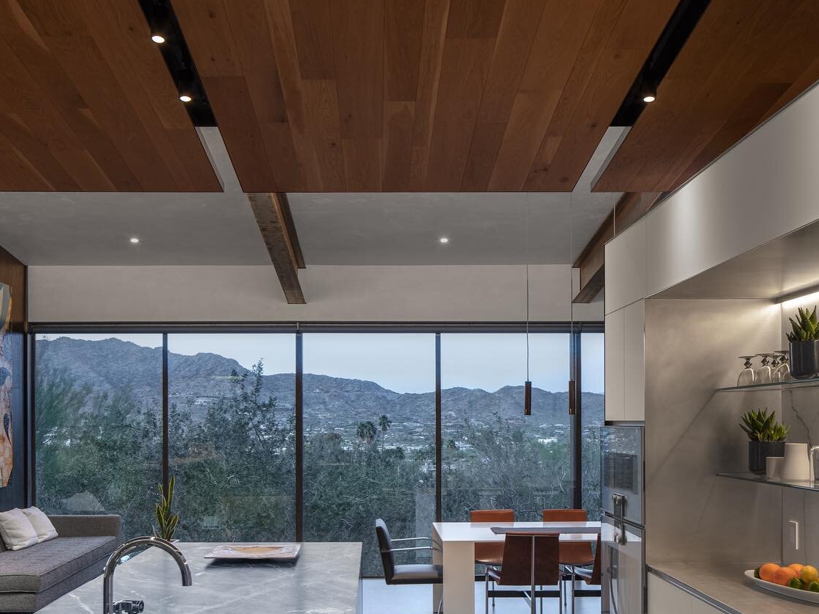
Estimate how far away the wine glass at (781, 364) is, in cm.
271.9
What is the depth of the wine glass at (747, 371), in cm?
284.8
